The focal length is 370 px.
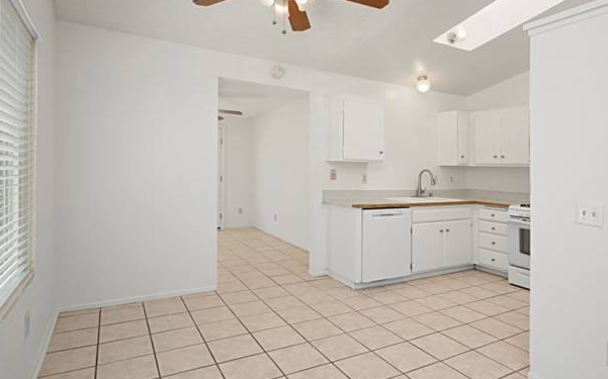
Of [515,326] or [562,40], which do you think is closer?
[562,40]

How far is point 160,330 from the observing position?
2965 millimetres

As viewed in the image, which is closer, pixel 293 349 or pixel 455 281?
pixel 293 349

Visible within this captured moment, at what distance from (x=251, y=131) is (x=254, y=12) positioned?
15.4 ft

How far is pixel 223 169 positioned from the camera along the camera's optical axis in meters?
7.65

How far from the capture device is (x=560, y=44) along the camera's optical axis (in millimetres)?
1930

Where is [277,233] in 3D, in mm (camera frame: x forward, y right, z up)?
(6604, -439, -765)

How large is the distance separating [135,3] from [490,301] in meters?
4.05

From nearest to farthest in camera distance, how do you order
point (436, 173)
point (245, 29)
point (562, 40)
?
point (562, 40) < point (245, 29) < point (436, 173)

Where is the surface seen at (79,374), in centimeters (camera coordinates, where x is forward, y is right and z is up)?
(237, -132, -109)

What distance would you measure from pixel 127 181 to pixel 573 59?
137 inches

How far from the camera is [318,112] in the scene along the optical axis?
4.33m

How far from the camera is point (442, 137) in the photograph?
5.10m

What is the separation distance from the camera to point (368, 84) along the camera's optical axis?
4.62 m

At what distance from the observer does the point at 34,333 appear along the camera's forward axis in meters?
2.36

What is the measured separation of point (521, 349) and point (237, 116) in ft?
20.9

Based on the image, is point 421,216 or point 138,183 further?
point 421,216

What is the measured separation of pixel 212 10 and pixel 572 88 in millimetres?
2683

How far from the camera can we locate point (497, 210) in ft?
14.1

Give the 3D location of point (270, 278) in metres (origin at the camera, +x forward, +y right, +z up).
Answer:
(4.29, -0.36, -0.99)

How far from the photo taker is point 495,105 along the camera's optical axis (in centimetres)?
495

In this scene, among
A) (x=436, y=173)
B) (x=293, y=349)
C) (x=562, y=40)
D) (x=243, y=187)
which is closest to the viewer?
(x=562, y=40)

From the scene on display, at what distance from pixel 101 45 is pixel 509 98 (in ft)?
15.5
